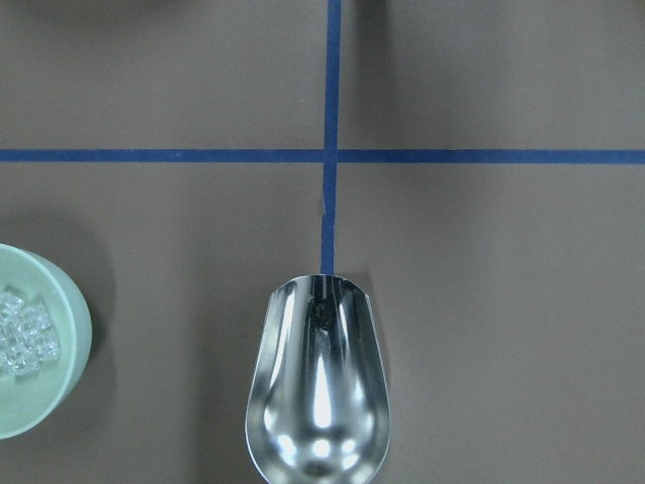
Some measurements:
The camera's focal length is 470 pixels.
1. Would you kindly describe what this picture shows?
A shiny metal scoop lies on a grey surface marked with crossing blue lines, with a pale green bowl of clear, ice-like pieces partly visible at the left.
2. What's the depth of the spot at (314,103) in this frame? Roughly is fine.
36 cm
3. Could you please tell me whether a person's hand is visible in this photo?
No, there isn't one.
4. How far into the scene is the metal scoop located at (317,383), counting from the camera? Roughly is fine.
32 cm
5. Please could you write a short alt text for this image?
A metal scoop and a pale green bowl of clear pieces on a grey surface with blue lines.
